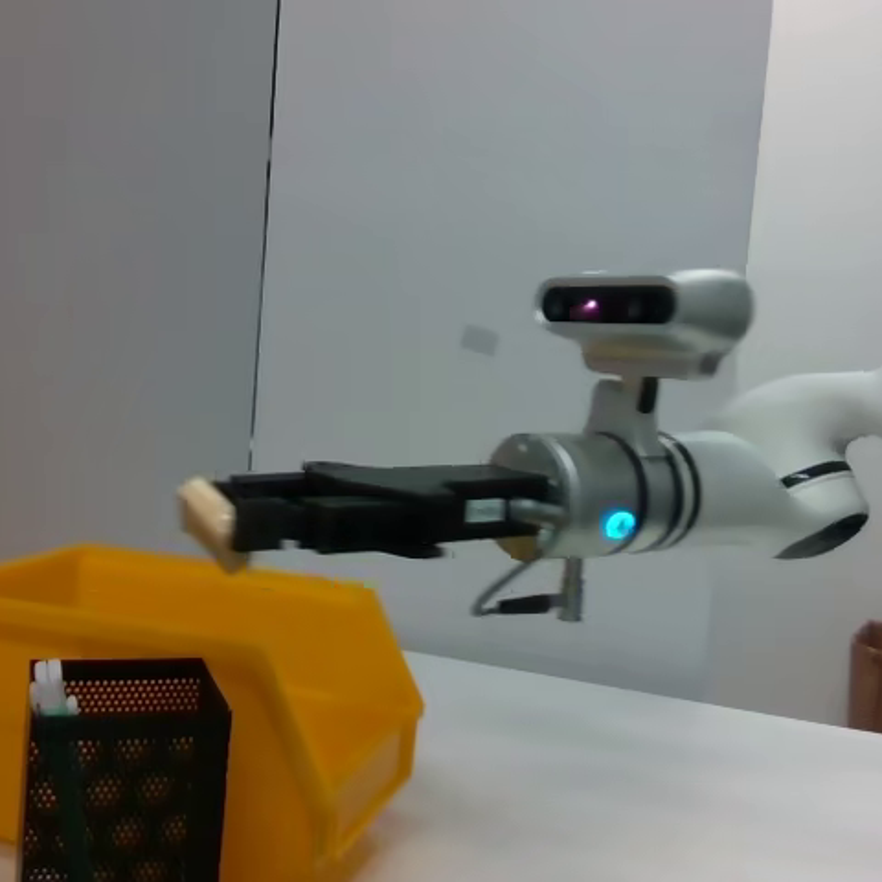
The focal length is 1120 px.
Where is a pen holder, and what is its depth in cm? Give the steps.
Pixel: (127, 774)
Opposite edges: (24, 769), (226, 769)
Span in pixels = 226 - 24 = 202 px
Real span ~ 7.1 cm
Distance from the camera = focal length * real span / span in pixels = 1120 * 7.1 / 202 = 39.4 cm
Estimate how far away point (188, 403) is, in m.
0.885
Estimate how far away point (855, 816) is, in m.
0.648
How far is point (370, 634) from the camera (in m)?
0.594
